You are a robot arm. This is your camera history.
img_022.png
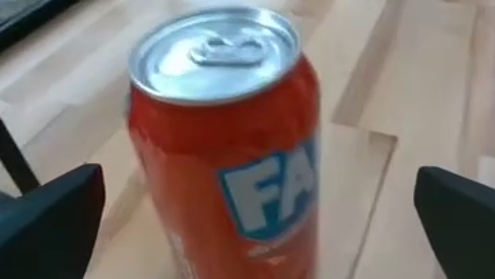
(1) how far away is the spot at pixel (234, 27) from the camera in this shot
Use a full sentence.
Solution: From the viewpoint of this photo, the spot at pixel (234, 27) is 14.3 cm away.
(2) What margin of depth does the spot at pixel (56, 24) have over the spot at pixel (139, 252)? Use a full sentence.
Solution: Depth-wise, the spot at pixel (56, 24) exceeds the spot at pixel (139, 252) by 20.5 cm.
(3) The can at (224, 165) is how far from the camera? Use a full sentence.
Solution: The distance between the camera and the can at (224, 165) comes out to 12.5 cm.
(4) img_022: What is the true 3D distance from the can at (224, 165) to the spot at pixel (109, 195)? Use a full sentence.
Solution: As the crow flies, the can at (224, 165) to the spot at pixel (109, 195) is 15.5 cm.
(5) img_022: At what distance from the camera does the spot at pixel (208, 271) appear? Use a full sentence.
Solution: The spot at pixel (208, 271) appears at a camera distance of 16.3 cm.
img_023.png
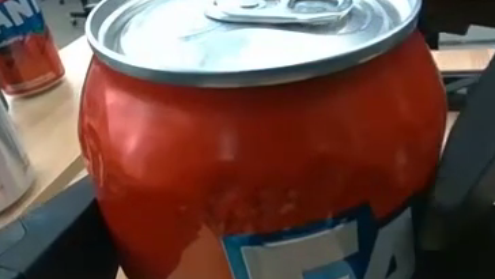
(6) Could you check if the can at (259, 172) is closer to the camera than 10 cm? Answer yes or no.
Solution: yes
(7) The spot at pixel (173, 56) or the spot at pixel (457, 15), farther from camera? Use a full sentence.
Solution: Of the spot at pixel (173, 56) and the spot at pixel (457, 15), the more distant from the viewpoint is the spot at pixel (457, 15).
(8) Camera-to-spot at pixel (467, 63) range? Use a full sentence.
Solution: The spot at pixel (467, 63) appears at a camera distance of 62.7 cm.
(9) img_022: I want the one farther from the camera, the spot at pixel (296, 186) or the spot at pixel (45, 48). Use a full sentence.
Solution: Looking at the spot at pixel (296, 186) and the spot at pixel (45, 48), the one further back is the spot at pixel (45, 48).
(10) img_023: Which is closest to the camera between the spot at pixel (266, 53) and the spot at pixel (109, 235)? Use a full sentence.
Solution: Comparing how far the spot at pixel (266, 53) and the spot at pixel (109, 235) are from the camera, the nearer is the spot at pixel (266, 53).
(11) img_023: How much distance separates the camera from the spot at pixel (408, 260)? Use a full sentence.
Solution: The spot at pixel (408, 260) lies at roughly 7.7 cm from the camera.
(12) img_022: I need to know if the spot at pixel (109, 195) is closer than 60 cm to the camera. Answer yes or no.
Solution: yes
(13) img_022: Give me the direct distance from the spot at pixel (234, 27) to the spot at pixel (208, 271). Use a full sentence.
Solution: In the real scene, the spot at pixel (234, 27) and the spot at pixel (208, 271) are separated by 8.8 cm, point to point.
